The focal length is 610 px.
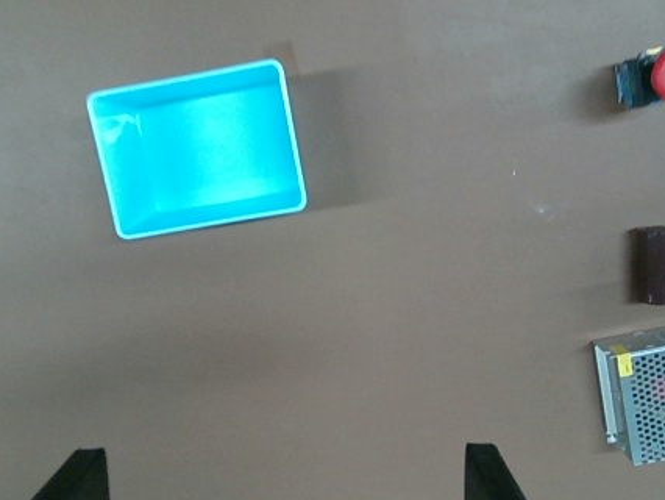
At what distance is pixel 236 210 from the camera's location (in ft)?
1.550

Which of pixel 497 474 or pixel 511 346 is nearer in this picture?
pixel 497 474

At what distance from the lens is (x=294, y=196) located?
0.474 m

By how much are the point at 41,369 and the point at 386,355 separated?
31.2 cm

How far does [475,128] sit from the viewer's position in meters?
0.493

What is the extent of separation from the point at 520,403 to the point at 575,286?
0.115 meters

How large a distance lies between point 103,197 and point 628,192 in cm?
44.1

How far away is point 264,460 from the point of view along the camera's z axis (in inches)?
22.01

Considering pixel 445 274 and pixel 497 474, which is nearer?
pixel 497 474

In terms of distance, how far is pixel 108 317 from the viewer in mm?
536

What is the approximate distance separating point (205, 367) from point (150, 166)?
18.3 cm

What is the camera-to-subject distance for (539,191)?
0.502 metres

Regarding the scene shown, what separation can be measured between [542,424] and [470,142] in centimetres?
25.8

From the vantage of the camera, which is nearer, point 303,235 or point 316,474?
point 303,235

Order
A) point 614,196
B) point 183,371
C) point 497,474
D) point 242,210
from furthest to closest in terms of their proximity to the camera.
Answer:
point 183,371 > point 614,196 > point 242,210 > point 497,474

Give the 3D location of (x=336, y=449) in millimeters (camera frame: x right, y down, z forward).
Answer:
(4, 180, 554)

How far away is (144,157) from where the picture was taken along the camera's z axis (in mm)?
504

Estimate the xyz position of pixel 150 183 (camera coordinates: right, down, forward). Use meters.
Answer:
(-0.154, -0.056, 0.509)

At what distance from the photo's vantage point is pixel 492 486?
5.03 inches

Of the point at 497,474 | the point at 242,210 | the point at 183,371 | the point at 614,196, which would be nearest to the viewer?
the point at 497,474

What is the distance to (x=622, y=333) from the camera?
524mm

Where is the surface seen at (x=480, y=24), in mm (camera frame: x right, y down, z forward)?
(118, -180, 476)

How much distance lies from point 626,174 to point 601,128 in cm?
4.4
